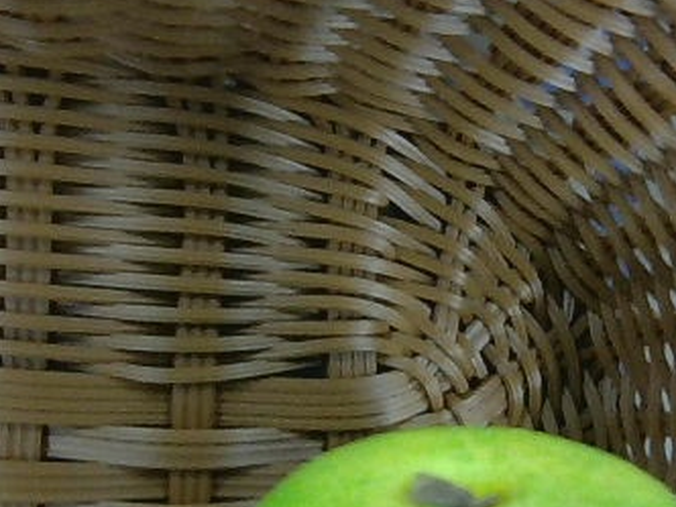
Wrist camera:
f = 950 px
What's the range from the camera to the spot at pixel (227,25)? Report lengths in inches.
About 7.3 in from the camera.
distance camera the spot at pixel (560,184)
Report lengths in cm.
That's 19.6 cm.
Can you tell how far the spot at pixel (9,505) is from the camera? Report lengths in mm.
It's about 194 mm away.
